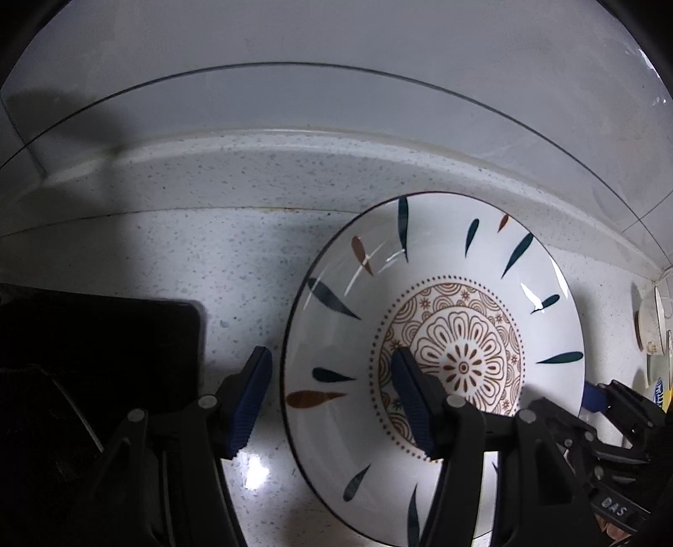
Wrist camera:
What margin of depth does the spot at pixel column 465, row 202 have over the spot at pixel column 401, row 434? -> The spot at pixel column 465, row 202 is 2.0 cm farther back.
Which is further off, the spot at pixel column 439, row 307 or the spot at pixel column 288, row 464? -> Looks like the spot at pixel column 439, row 307.
Let me know the depth of the spot at pixel column 284, row 201. -> Depth: 14.1 cm.
